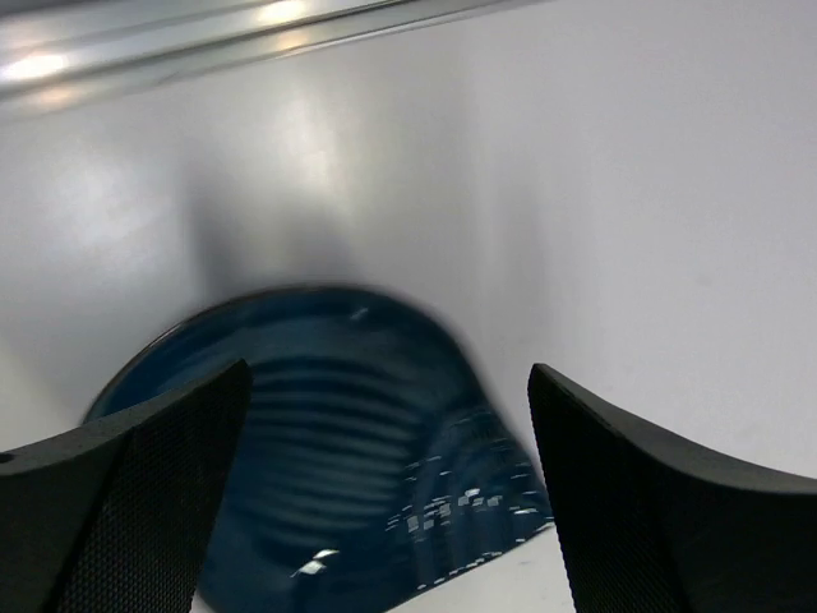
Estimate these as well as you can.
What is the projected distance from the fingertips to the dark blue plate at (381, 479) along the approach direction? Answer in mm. 6
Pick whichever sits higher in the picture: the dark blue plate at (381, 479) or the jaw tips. the jaw tips
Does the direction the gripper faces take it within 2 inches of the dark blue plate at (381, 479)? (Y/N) N
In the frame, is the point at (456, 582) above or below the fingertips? below
